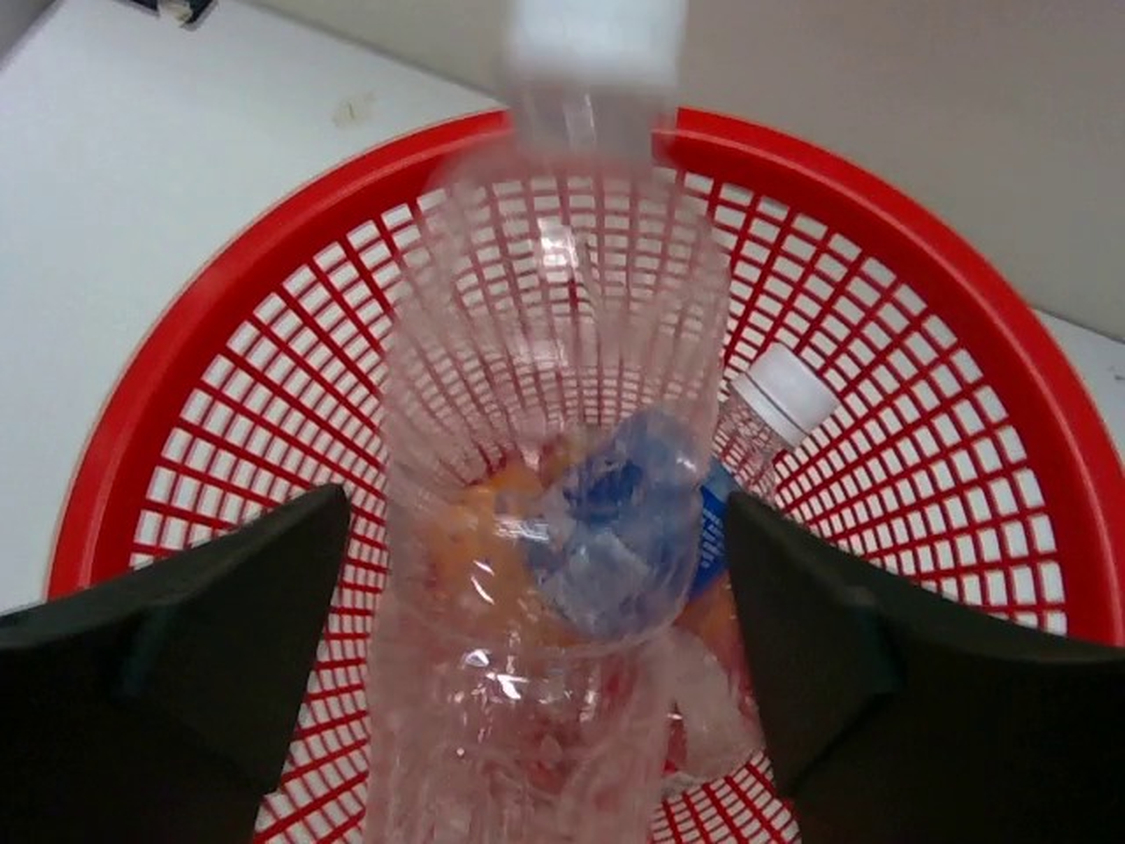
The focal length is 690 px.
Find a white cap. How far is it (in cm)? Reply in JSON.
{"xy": [791, 400], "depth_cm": 23.7}
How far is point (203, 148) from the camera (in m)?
0.486
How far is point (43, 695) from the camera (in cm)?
6.3
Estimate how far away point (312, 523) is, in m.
0.129
